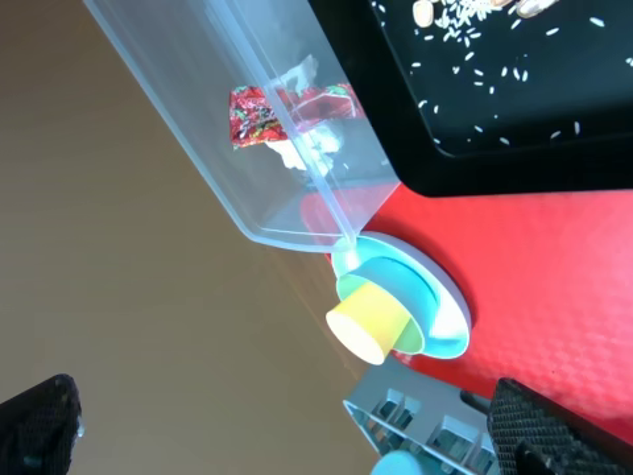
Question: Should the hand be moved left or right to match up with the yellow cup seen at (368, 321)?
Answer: right

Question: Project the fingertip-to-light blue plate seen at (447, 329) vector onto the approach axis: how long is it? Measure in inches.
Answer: 12.2 inches

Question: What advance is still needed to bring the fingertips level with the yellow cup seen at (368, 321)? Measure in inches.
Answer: 11.2 inches

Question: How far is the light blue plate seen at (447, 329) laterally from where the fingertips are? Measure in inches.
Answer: 6.9 inches to the right

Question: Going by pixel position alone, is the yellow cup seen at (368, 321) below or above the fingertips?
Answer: above

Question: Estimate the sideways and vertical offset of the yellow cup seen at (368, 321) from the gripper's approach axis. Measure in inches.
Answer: 3.3 inches to the right, then 7.3 inches down

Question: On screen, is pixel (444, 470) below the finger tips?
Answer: yes

